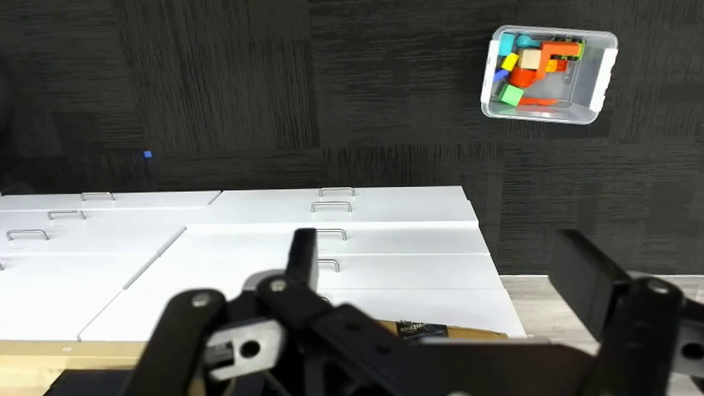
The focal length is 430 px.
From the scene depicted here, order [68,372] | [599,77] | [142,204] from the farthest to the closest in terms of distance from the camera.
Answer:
[142,204] > [599,77] > [68,372]

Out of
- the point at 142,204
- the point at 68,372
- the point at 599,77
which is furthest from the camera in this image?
the point at 142,204

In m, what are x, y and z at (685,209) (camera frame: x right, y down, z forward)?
(1.117, 0.038, 1.448)

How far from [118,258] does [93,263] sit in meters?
0.052

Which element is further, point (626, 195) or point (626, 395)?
point (626, 195)

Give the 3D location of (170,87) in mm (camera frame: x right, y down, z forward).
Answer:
(-598, -366, 1442)

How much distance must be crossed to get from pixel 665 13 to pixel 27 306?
68.83 inches

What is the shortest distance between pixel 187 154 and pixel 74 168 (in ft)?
1.441

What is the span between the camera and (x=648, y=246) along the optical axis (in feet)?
4.950

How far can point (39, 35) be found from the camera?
141.5 centimetres

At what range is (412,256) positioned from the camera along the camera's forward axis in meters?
0.973

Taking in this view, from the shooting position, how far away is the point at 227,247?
3.504 feet

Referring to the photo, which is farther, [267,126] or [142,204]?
[267,126]

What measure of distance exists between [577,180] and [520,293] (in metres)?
0.468

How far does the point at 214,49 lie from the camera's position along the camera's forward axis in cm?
138.3

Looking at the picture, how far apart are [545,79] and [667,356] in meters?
1.415

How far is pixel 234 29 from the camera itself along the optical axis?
1356mm

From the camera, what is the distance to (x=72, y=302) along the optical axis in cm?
87.0

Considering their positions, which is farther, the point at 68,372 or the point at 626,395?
the point at 68,372

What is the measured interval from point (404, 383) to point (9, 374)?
3.112 feet

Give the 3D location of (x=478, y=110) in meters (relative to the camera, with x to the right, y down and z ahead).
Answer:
(0.402, -0.280, 1.386)

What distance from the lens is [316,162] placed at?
4.919 ft

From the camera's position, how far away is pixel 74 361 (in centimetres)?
73.0
